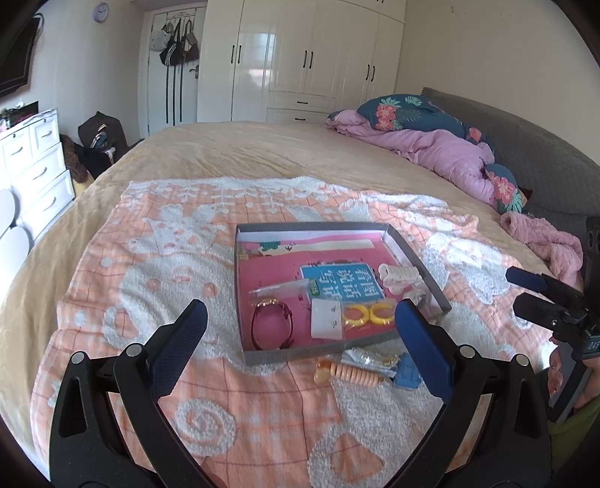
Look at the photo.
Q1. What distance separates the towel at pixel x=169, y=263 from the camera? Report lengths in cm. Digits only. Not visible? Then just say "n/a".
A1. 33.3

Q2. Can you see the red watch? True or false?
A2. true

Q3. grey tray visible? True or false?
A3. true

